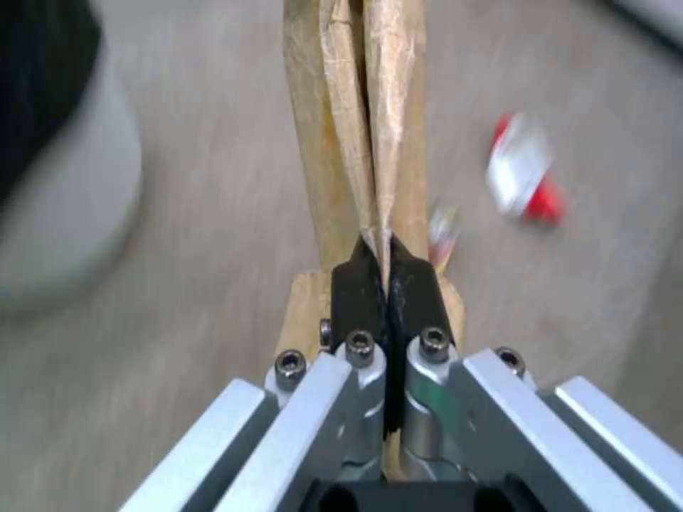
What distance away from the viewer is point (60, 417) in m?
0.336

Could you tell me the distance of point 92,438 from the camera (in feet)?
1.096

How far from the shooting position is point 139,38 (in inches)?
24.45

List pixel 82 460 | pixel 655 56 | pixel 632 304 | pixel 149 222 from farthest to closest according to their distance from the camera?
pixel 655 56, pixel 632 304, pixel 149 222, pixel 82 460

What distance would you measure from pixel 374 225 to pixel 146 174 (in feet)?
1.537

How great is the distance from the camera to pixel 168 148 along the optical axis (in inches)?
20.34

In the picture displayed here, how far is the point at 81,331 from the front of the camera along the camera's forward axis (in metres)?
0.377

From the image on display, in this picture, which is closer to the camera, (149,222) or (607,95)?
(149,222)

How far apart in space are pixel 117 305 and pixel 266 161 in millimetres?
255

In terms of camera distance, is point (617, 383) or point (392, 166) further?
point (617, 383)

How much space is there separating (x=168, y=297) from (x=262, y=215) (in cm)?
14.9

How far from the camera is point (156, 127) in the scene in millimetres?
532

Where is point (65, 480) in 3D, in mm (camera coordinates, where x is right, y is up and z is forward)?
(-254, -154, 316)

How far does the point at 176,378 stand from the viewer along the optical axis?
1.225 ft

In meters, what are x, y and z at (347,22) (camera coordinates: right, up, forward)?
(0.002, 0.070, 0.137)

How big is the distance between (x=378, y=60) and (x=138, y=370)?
14.38 inches

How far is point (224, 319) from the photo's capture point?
1.360 feet

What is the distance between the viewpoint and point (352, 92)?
13.3 centimetres

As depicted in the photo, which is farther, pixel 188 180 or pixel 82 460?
pixel 188 180

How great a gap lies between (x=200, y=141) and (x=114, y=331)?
9.92 inches

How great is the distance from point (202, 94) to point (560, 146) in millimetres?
718

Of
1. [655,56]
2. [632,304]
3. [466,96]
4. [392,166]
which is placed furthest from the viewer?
[655,56]

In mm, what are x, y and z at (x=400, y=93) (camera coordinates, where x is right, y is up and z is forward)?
(22, 47, 131)
